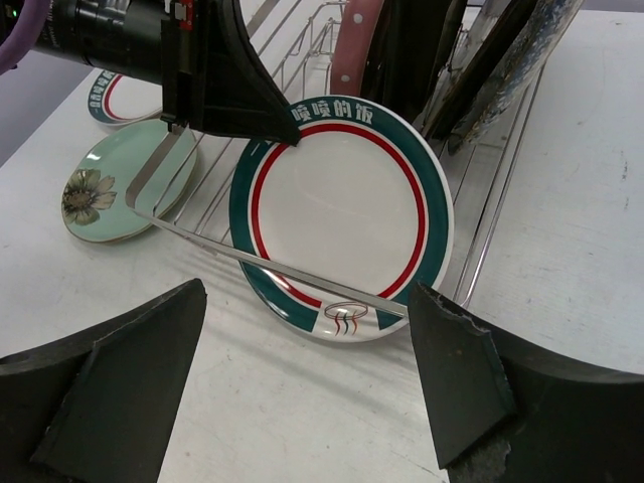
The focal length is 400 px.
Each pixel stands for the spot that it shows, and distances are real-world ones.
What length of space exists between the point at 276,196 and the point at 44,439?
0.303 metres

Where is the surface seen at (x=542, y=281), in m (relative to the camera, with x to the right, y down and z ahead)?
(0.189, 0.029, 0.336)

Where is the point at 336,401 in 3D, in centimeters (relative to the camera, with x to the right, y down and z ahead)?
(1.2, 13.1, 33.2)

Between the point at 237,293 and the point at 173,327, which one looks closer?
the point at 173,327

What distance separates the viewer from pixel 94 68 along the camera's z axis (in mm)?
751

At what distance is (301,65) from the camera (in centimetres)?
55.5

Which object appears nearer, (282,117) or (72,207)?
(282,117)

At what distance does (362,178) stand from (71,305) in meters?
0.375

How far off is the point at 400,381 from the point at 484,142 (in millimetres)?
264

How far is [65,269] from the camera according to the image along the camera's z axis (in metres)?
0.490

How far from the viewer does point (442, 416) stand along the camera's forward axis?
10.9 cm

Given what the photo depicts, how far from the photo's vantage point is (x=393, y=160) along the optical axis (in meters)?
0.306

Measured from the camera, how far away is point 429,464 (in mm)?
294

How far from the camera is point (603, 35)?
0.446m

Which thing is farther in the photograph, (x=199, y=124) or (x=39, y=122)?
(x=39, y=122)

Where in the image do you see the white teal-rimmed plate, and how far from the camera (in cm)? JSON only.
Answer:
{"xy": [342, 201], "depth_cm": 33.9}

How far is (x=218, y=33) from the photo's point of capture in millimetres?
262

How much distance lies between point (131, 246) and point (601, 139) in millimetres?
528
